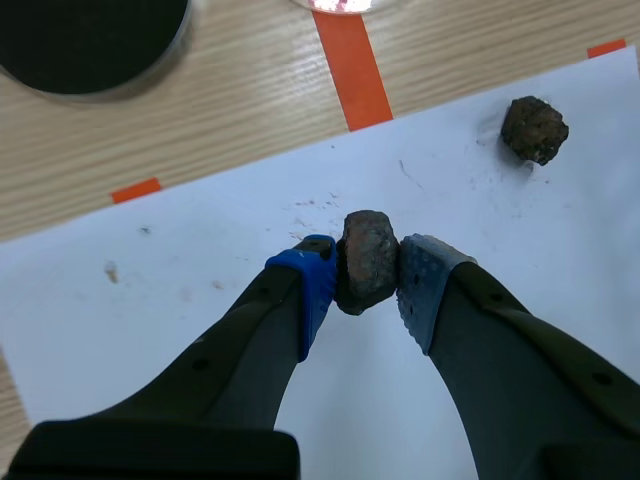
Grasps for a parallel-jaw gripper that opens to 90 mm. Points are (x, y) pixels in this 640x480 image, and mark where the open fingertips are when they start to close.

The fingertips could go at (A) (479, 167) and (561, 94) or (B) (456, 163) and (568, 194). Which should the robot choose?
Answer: A

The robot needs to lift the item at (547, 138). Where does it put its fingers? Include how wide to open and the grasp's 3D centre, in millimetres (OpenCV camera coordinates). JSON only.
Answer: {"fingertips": [[492, 165], [557, 107]], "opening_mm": 40, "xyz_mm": [88, -49, 170]}

